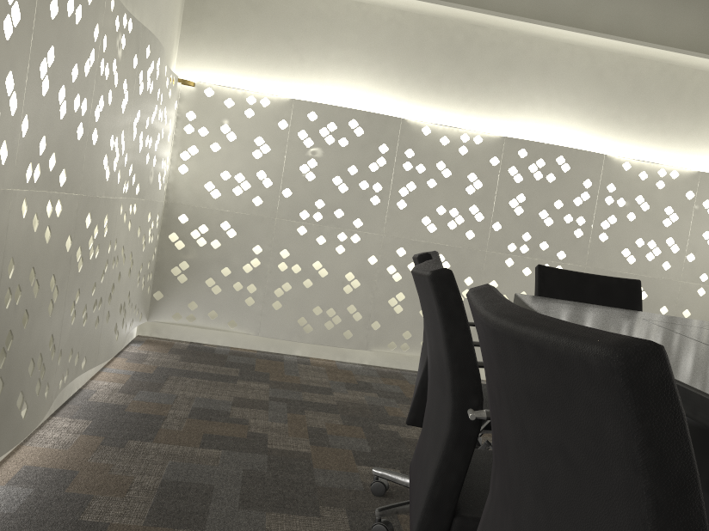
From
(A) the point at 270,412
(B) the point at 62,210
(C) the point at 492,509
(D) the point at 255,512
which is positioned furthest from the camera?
(A) the point at 270,412

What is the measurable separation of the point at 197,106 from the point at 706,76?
298 centimetres

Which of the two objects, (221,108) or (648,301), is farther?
(648,301)

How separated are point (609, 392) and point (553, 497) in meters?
0.16

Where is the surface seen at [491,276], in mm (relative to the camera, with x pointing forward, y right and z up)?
(4309, 779, -61)

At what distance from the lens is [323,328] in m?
4.21

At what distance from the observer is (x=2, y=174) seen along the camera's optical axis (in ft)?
5.29

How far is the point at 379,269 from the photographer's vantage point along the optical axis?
4232 millimetres

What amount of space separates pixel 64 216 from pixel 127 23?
85cm

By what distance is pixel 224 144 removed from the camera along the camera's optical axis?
161 inches

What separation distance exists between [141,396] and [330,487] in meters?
1.05

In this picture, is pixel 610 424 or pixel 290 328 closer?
pixel 610 424

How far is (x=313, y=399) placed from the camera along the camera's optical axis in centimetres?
338

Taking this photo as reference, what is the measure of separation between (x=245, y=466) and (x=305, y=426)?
571 millimetres

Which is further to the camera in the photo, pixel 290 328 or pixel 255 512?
pixel 290 328

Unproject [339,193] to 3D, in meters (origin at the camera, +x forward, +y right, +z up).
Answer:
(4.19, -0.08, 0.39)

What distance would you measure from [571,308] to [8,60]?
5.05 feet

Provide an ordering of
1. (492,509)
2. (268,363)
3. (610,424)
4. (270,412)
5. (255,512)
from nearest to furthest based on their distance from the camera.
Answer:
(610,424) → (492,509) → (255,512) → (270,412) → (268,363)

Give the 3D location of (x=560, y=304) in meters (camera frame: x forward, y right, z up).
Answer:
(2.26, 0.62, -0.12)

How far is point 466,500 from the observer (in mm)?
1266

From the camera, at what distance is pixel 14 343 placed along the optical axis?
6.20 ft

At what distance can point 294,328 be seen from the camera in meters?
4.19

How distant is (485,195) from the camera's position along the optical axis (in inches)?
168
